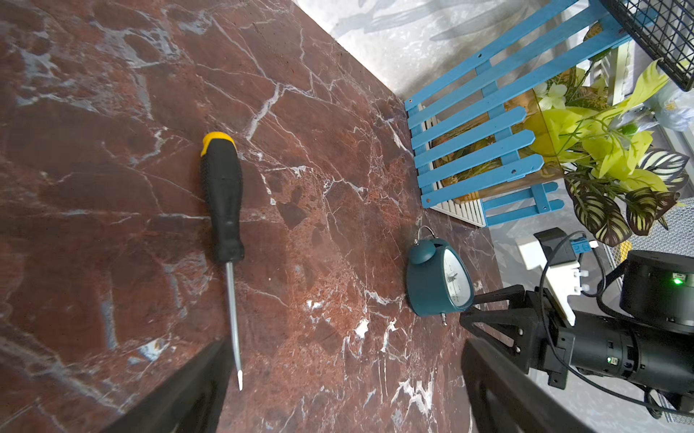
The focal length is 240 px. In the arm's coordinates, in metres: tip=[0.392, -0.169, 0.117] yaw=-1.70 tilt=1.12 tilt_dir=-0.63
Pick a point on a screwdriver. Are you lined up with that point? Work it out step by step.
Screwdriver: at (220, 166)
Going straight down, the gripper lands at: (235, 346)
Offset right in the image ≈ -0.041 m
Offset up in the image ≈ 0.104 m
Image right, in the arm's axes = (cos(yaw), sin(yaw)) = (cos(-1.70), sin(-1.70)) = (-0.129, -0.992)
Image up, in the arm's axes = (-sin(yaw), cos(yaw)) = (0.992, -0.129)
Move = offset right × image right + offset up × image up = -0.041 × (-0.129, -0.992) + 0.104 × (0.992, -0.129) = (0.108, 0.027) m
Goal = tip + move = (0.392, -0.169) + (0.108, 0.027) = (0.500, -0.142) m
Distance to move = √(0.108² + 0.027²) = 0.111 m
Lined up (within 0.02 m)? 0.111 ≥ 0.02, so no
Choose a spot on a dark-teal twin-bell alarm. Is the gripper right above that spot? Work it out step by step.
Dark-teal twin-bell alarm: at (439, 283)
Going straight down, the gripper lands at: (235, 346)
Offset right in the image ≈ 0.212 m
Offset up in the image ≈ 0.060 m
Image right, in the arm's axes = (cos(yaw), sin(yaw)) = (cos(-1.70), sin(-1.70)) = (-0.129, -0.992)
Image up, in the arm's axes = (-sin(yaw), cos(yaw)) = (0.992, -0.129)
Move = offset right × image right + offset up × image up = 0.212 × (-0.129, -0.992) + 0.060 × (0.992, -0.129) = (0.032, -0.218) m
Goal = tip + move = (0.392, -0.169) + (0.032, -0.218) = (0.424, -0.387) m
Distance to move = √(0.032² + (-0.218)²) = 0.220 m
Lined up (within 0.02 m)? 0.220 ≥ 0.02, so no
